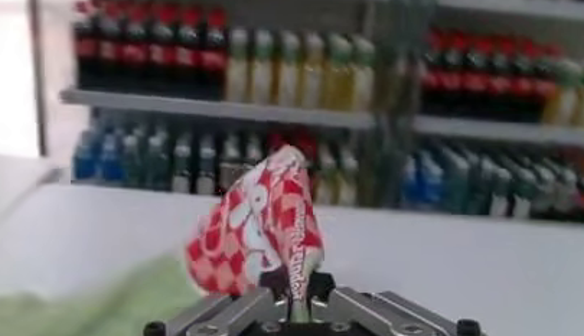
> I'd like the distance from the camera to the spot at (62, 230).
18.3 inches.
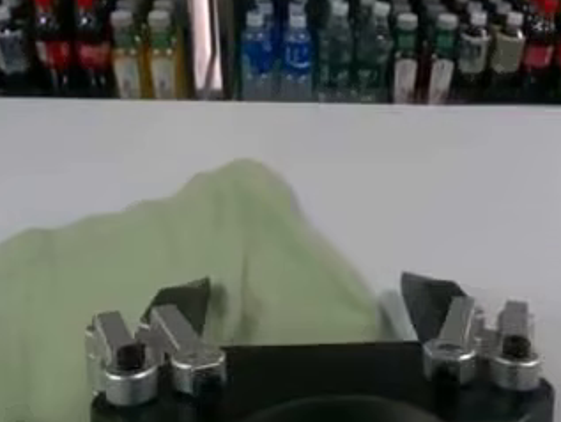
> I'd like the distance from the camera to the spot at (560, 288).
8.7 inches.
